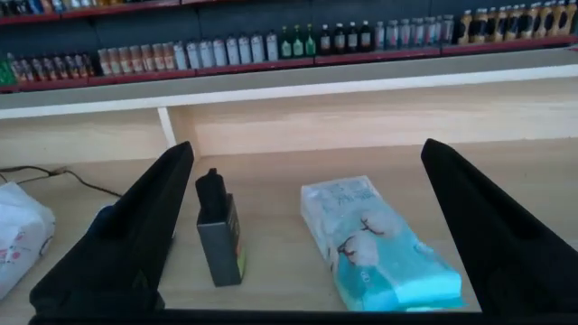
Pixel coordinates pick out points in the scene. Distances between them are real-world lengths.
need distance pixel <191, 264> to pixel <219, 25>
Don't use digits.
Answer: one hundred ninety-seven centimetres
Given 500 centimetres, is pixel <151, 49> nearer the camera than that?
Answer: yes
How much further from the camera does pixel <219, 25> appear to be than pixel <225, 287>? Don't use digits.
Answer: one hundred sixty-five centimetres
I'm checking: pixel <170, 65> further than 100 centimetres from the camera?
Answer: yes
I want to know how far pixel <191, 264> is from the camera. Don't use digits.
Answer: forty centimetres
